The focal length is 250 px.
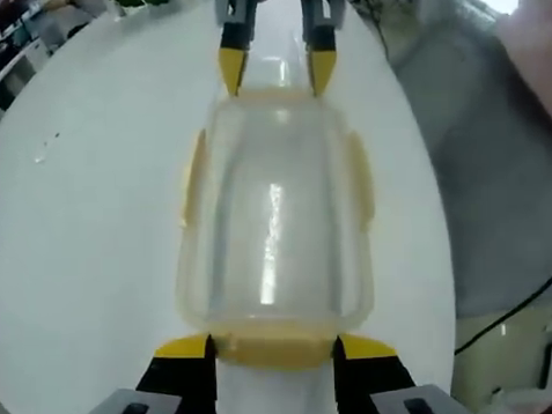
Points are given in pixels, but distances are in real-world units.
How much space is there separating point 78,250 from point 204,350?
233mm

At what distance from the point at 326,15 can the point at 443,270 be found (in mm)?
262

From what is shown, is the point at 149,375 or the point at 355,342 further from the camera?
the point at 355,342

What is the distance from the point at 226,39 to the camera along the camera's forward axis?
0.532 feet

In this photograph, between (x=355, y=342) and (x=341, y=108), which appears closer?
(x=355, y=342)

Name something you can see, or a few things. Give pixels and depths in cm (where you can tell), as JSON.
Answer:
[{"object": "clear plastic food container", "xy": [274, 220]}, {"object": "round white table", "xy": [68, 233], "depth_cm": 22.1}]

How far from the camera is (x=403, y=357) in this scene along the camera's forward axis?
17.2 cm

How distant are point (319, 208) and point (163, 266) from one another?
15.2cm

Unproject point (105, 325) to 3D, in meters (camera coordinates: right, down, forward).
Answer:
(-0.168, 0.115, 0.179)

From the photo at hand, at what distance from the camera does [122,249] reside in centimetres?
21.5

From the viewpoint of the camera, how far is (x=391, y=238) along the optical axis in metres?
0.223

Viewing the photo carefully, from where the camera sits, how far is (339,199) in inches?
8.25

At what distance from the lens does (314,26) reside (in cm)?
15.5

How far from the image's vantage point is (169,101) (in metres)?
0.311

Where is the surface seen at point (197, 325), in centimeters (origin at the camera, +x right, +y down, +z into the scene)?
(-6.5, 9.8, 18.0)

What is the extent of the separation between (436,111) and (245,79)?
325 mm

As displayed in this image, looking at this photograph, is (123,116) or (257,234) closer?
(257,234)

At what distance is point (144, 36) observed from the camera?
45.2 cm
